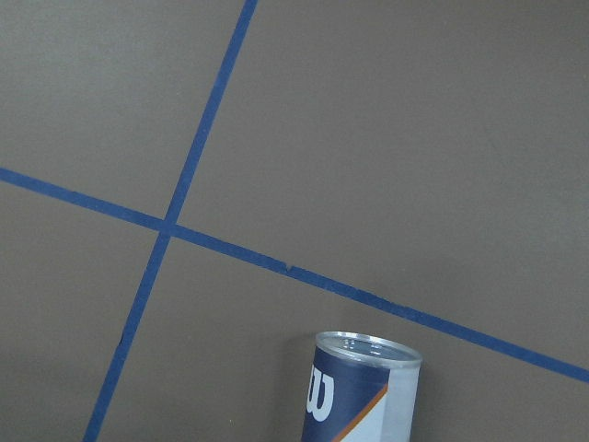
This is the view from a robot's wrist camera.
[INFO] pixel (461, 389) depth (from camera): 349 mm.
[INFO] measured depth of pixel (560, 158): 365 mm.
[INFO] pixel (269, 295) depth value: 346 mm.
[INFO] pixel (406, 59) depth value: 365 mm.
